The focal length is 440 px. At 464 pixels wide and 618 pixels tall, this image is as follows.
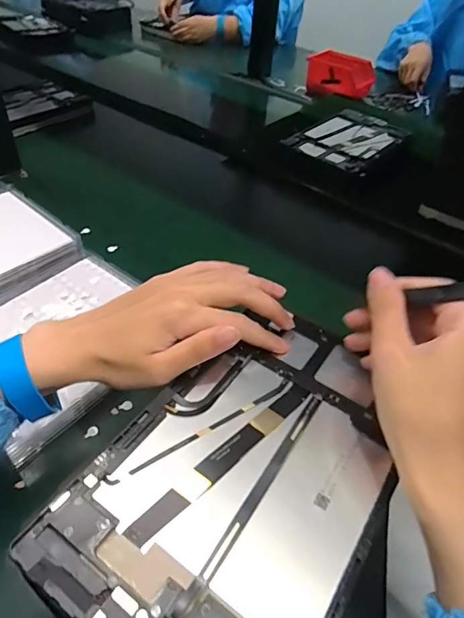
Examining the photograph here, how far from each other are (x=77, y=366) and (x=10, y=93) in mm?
796

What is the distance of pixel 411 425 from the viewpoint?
9.13 inches

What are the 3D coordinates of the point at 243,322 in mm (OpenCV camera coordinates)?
(8, 10, 310)

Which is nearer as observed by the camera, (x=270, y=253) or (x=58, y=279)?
(x=58, y=279)

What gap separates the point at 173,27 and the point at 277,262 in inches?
38.67

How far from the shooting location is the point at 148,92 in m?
1.299

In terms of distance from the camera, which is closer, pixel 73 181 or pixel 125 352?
pixel 125 352

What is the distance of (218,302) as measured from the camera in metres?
0.307

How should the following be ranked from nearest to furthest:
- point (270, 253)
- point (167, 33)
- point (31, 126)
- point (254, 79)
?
point (270, 253) < point (31, 126) < point (254, 79) < point (167, 33)

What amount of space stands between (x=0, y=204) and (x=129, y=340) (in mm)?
414

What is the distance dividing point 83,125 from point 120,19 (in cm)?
60.8

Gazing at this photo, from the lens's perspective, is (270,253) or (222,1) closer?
(270,253)

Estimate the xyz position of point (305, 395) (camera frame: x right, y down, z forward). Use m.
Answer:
(0.050, 0.059, 0.301)

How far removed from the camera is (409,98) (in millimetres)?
1049

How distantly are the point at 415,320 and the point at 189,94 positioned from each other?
4.093 ft

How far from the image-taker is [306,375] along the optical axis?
31.2 cm

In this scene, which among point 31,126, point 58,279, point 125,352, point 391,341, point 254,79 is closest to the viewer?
point 391,341

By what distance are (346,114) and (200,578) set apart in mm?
864

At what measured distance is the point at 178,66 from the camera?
126.6 centimetres

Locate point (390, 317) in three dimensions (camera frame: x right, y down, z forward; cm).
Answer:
(9.5, 0.5, 26.4)

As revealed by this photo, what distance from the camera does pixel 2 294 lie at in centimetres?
46.3

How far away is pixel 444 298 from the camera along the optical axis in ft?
0.864

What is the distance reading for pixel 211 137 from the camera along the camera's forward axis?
82.6 centimetres
